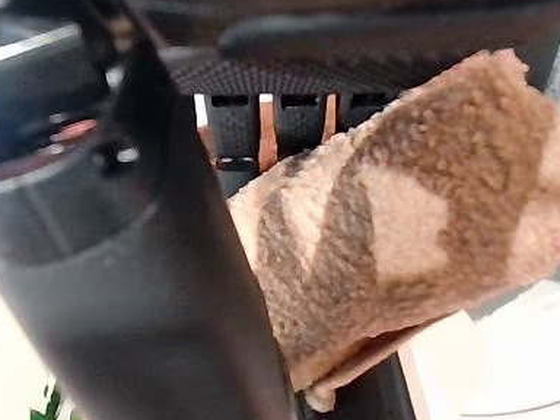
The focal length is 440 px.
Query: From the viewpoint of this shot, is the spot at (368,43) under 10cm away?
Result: Yes
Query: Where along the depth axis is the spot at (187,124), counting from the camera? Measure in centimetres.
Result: ~6.8cm
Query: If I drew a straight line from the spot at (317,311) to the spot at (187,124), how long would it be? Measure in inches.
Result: ~2.3in
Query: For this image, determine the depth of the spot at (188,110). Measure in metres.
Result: ~0.069m
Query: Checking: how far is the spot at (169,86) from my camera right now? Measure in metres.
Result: ~0.063m
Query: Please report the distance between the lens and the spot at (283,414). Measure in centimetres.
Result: ~9.7cm
